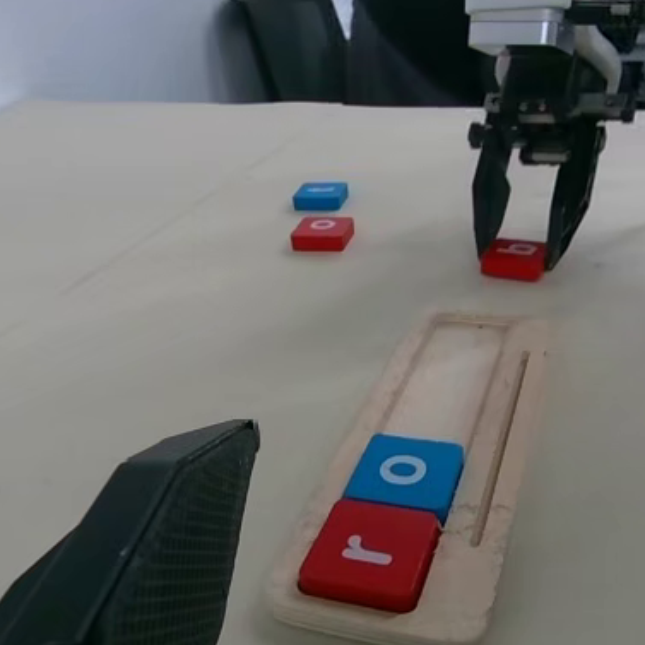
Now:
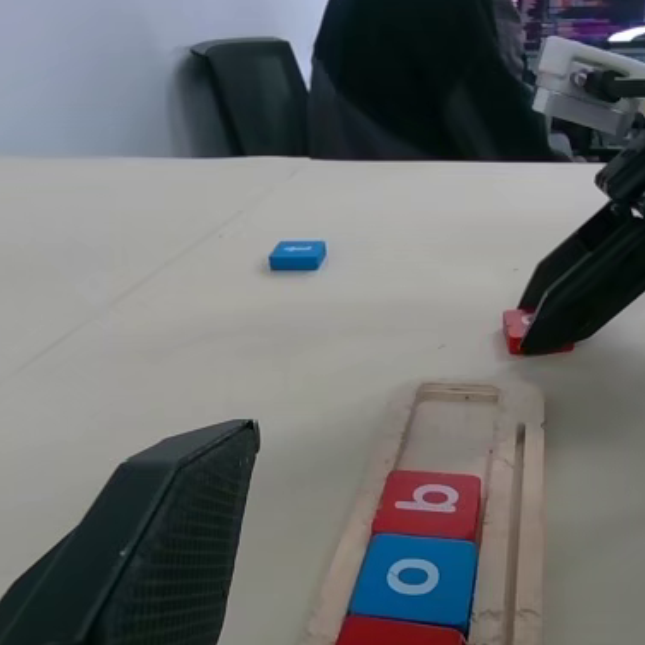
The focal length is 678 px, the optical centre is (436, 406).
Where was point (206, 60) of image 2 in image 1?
[243, 6]
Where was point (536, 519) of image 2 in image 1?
[521, 429]
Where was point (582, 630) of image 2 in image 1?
[553, 525]
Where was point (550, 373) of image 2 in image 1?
[552, 305]
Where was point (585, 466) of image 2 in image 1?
[576, 388]
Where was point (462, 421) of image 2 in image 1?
[464, 346]
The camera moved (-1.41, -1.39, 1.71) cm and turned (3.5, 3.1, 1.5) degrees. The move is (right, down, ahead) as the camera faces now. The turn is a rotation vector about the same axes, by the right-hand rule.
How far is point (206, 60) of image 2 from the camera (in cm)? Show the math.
Same point in image 1: (243, 6)
Lens distortion: too large to triangulate
Estimated depth ≈ 117.7 cm
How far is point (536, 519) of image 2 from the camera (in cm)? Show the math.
Same point in image 1: (521, 429)
Lens distortion: small
Corrected for the turn = (521, 429) rotated by (-3.5, -3.1, -1.5) degrees = (485, 469)
Shift in x = 485 - 536 = -51 px
Pixels from centre = 485 - 436 = 49 px
Depth = (focal length × move right - pixels from centre × move ahead) / shift = (678 × (-1.41) - 49 × 1.71) / (-51) = (-955.98 - 83.79) / (-51) = -1039.77 / (-51) = 20.4 cm
